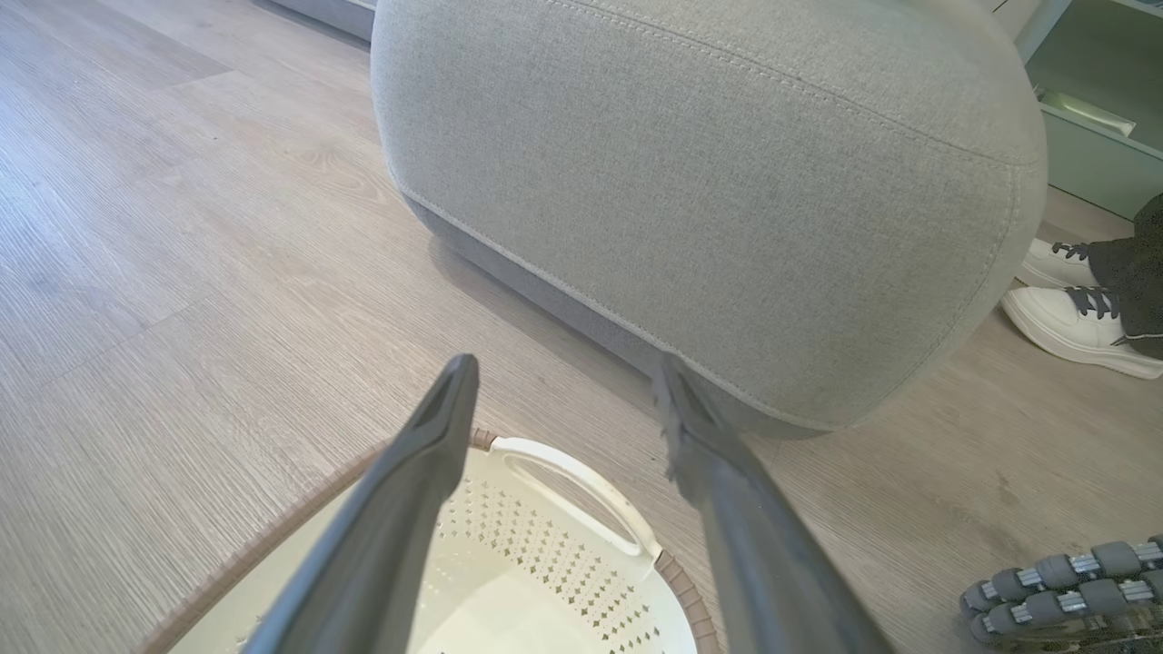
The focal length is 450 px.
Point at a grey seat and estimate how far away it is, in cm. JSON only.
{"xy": [740, 173], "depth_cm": 27.3}
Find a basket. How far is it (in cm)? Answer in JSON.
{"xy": [539, 584], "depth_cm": 33.8}
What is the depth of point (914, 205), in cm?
24.0
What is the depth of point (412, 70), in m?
0.39
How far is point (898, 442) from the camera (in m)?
0.51
